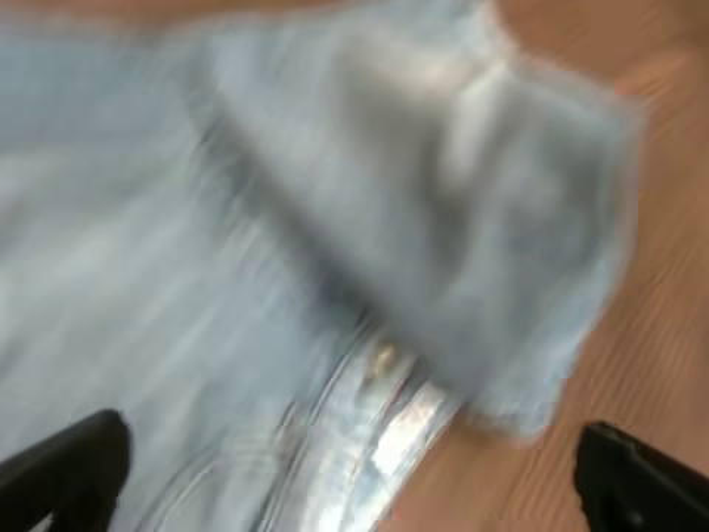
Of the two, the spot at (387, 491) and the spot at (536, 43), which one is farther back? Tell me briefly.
Looks like the spot at (536, 43).
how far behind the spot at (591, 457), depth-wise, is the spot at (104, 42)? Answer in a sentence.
That's about 0.169m.
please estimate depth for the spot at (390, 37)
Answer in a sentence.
The spot at (390, 37) sits about 0.358m away.
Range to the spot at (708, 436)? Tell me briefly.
Estimated at 0.438m.
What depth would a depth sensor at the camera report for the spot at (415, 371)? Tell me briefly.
Roughly 0.306m.
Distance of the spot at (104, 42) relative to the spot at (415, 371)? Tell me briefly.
Straight line: 0.261m.
